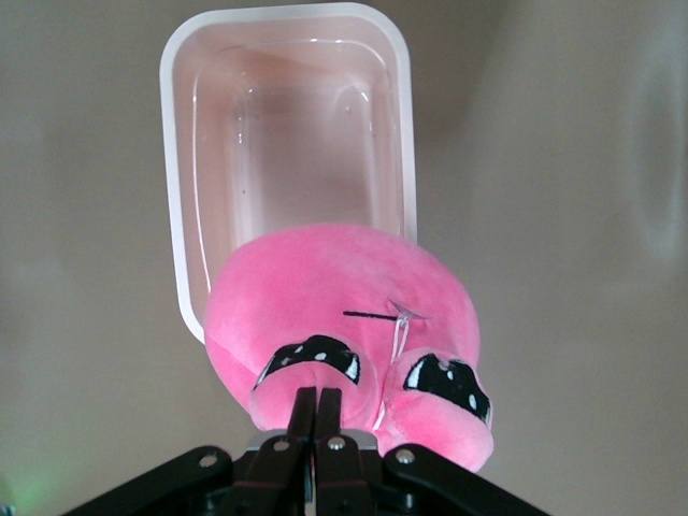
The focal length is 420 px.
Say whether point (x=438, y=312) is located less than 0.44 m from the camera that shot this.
Yep.

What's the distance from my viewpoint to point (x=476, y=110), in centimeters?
Approximately 51.8 cm.

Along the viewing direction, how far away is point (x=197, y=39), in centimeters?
Approximately 39.2 cm.

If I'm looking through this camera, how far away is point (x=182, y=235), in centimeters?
Approximately 40.1 cm.

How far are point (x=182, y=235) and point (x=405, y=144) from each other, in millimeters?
Approximately 231 mm.

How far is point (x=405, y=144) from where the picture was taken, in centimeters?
Approximately 38.8 cm.

